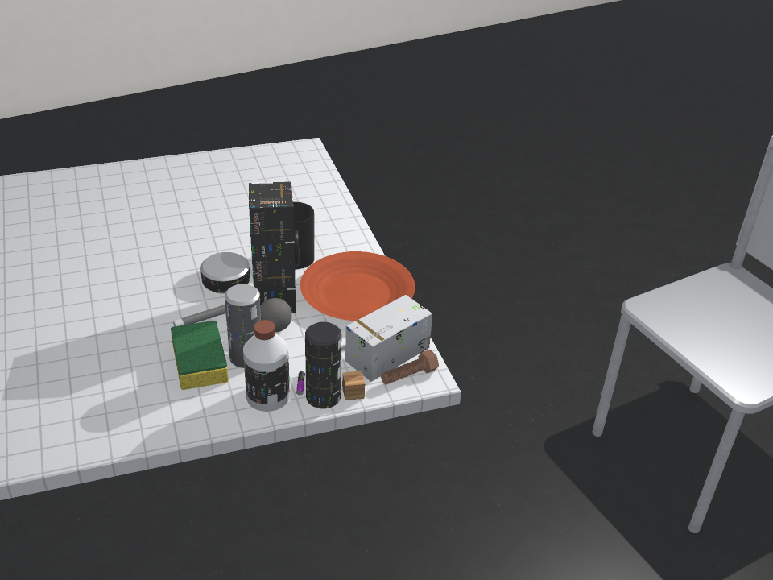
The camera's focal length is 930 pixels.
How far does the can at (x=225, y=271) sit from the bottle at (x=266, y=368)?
0.32 m
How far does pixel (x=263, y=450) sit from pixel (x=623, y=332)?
1.01 m
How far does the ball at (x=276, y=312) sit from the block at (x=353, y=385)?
0.20 m
